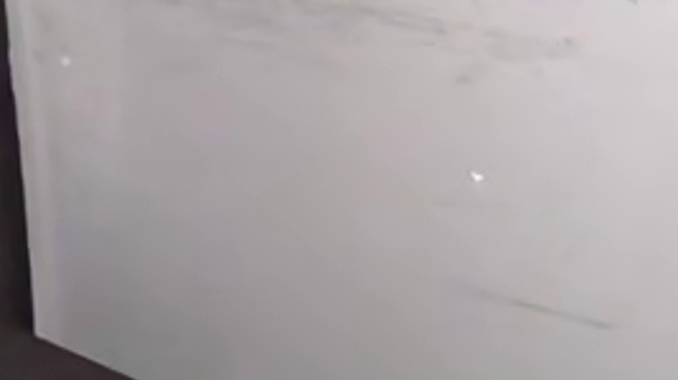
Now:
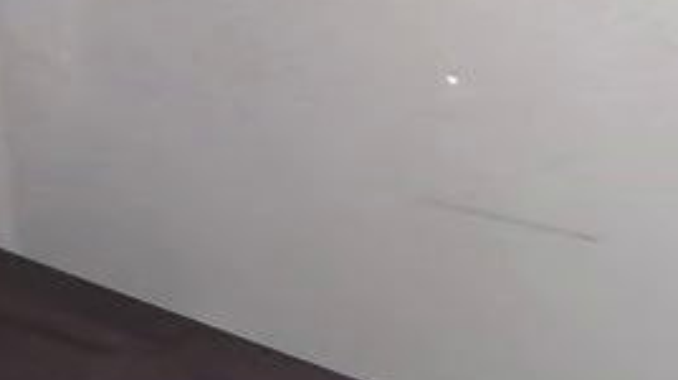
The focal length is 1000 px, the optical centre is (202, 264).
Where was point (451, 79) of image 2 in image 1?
[477, 177]
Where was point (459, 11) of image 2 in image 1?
[483, 115]
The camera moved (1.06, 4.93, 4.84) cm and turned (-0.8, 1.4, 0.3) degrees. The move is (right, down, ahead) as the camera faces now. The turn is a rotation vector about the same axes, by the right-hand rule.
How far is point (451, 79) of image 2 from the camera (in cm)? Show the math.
In image 1: (477, 177)
Lens distortion: small
With the camera's turn undone = (477, 177) rotated by (0.8, -1.4, -0.3) degrees = (451, 162)
Shift in y = 162 - 79 = 83 px
Pixels from centre = 162 - 264 = -102 px
Depth = (focal length × move down - pixels from centre × move ahead) / shift = (1000 × 4.93 - (-102) × 4.84) / 83 = (4930 - (-493.68)) / 83 = 5423.68 / 83 = 65.3 cm
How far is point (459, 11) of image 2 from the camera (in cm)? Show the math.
In image 1: (483, 115)
Lens distortion: small
With the camera's turn undone = (483, 115) rotated by (0.8, -1.4, -0.3) degrees = (457, 100)
Shift in y = 100 - 11 = 89 px
Pixels from centre = 100 - 264 = -164 px
Depth = (focal length × move down - pixels from centre × move ahead) / shift = (1000 × 4.93 - (-164) × 4.84) / 89 = (4930 - (-793.76)) / 89 = 5723.76 / 89 = 64.3 cm
